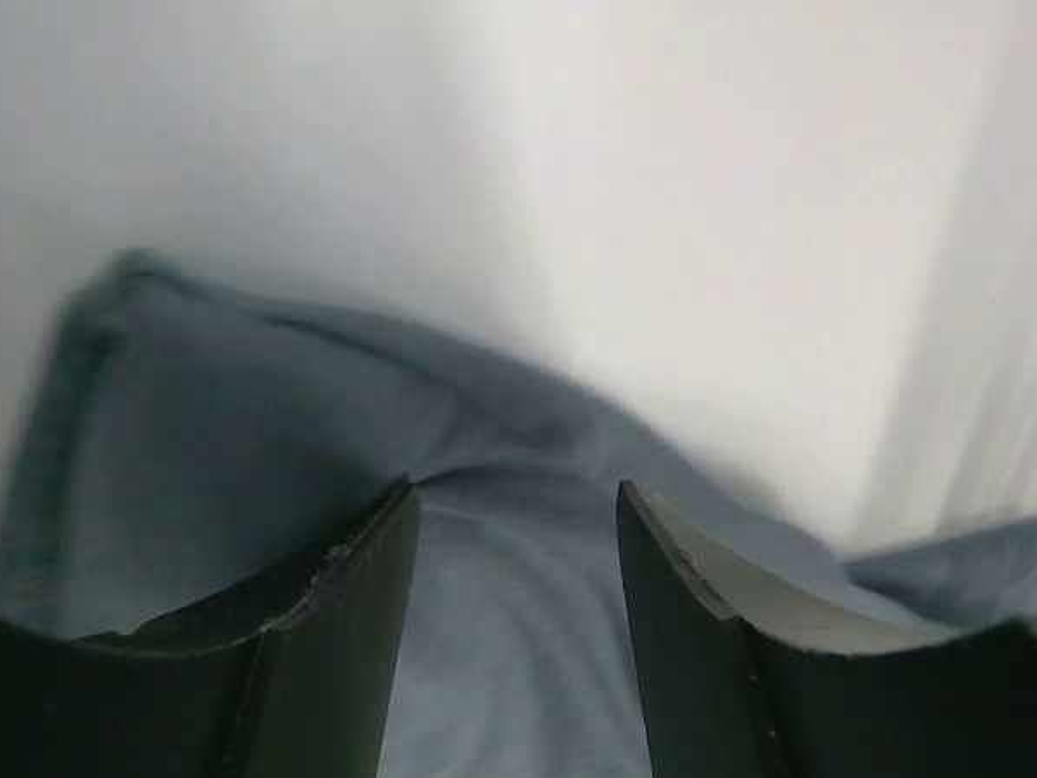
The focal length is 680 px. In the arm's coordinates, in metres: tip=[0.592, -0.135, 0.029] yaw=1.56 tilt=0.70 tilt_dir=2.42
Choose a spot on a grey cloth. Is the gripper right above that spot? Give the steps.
Grey cloth: pixel (211, 423)
Spot straight below the gripper: (489, 481)
Gap right in the image ≈ -0.057 m
Gap up in the image ≈ 0.027 m
Image right, in the arm's axes = (cos(yaw), sin(yaw)) = (cos(1.56), sin(1.56)) = (0.011, 1.000)
Image up, in the arm's axes = (-sin(yaw), cos(yaw)) = (-1.000, 0.011)
Move = gap right * image right + gap up * image up = -0.057 * (0.011, 1.000) + 0.027 * (-1.000, 0.011) = (-0.028, -0.057) m
New position = tip + move = (0.592, -0.135) + (-0.028, -0.057) = (0.564, -0.192) m
Length of the move = sqrt((-0.028)^2 + (-0.057)^2) = 0.064 m
Lined up (within 0.02 m)? 0.064 >= 0.02, so no
